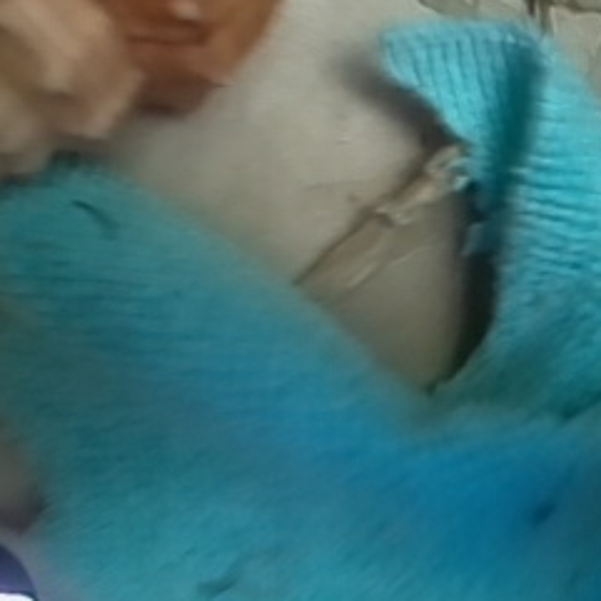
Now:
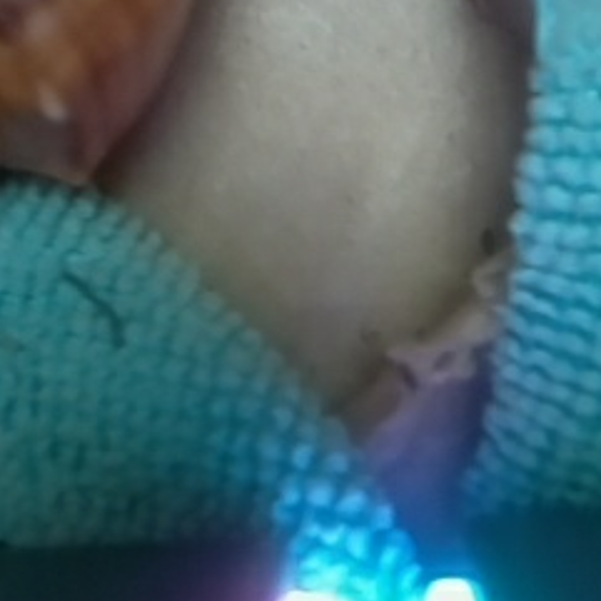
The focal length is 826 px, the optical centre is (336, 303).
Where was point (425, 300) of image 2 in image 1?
[386, 177]
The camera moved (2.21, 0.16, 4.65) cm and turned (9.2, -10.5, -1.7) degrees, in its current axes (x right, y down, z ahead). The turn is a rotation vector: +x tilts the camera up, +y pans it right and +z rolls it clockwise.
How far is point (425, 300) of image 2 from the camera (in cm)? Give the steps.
Same point in image 1: (386, 177)
Lens distortion: small
With the camera's turn undone = (386, 177) rotated by (-9.2, 10.5, 1.7) degrees = (542, 313)
Parallax in x = 542 - 425 = 117 px
Pixels from centre = 542 - 336 = 206 px
Depth = (focal length * move right - pixels from centre * move ahead) / parallax = (826 * 2.21 - 206 * 4.65) / 117 = (1825.46 - 957.9) / 117 = 867.56 / 117 = 7.4 cm
